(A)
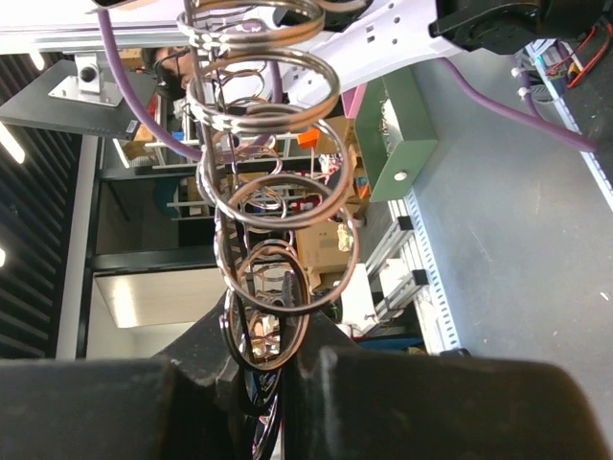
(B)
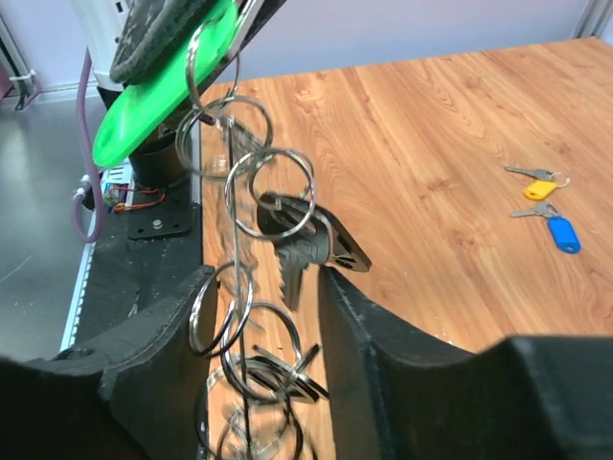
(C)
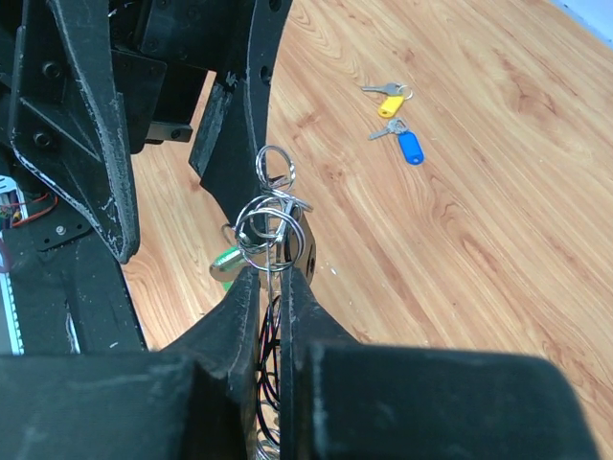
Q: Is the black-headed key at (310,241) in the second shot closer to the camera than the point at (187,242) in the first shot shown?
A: Yes
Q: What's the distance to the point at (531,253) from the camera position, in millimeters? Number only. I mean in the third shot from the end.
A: 496
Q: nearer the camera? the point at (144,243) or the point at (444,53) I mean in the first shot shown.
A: point at (444,53)
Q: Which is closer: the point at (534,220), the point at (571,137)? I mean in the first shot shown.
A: point at (571,137)
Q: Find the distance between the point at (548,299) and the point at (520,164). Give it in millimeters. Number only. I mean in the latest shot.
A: 164
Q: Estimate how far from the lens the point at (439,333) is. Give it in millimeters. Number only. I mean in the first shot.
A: 736
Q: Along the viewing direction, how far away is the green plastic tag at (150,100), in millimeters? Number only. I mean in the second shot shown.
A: 83
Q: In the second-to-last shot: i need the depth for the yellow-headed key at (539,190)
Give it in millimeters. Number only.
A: 493
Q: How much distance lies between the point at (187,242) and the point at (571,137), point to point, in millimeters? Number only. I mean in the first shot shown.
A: 4041
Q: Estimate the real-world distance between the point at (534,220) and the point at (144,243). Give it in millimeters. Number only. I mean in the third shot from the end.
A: 4037
